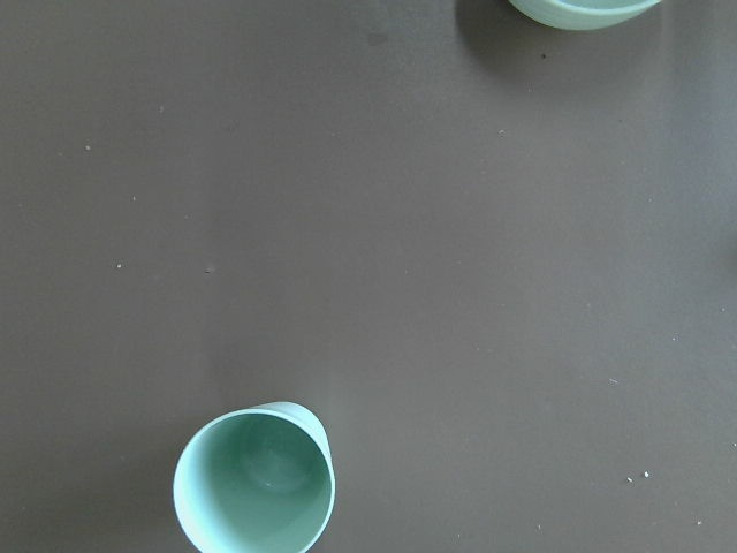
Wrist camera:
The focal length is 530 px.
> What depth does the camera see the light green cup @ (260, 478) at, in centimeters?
33.3
